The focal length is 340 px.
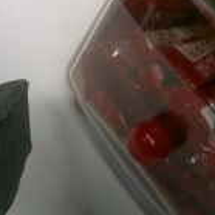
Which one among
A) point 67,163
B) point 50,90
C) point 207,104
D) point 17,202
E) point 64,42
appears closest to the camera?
point 207,104

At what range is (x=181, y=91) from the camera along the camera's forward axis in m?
0.137

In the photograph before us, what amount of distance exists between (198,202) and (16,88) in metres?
0.097

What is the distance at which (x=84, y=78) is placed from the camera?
0.169 m

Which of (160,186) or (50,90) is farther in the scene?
(50,90)

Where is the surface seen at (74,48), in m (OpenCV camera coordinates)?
(-0.023, -0.041, 0.233)

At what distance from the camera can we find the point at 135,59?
14.6 cm

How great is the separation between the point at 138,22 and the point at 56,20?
0.115m

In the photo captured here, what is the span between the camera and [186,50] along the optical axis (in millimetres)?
148

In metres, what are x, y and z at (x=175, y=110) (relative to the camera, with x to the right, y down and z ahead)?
(0.028, 0.001, 0.140)

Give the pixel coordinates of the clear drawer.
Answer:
(160, 149)

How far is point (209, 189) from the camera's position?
0.144m

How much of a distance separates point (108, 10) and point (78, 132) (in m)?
0.074

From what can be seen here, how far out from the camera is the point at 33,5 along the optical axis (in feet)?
0.789

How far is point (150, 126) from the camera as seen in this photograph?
0.130 m

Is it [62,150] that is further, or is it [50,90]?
[50,90]

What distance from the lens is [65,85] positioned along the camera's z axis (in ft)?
0.684
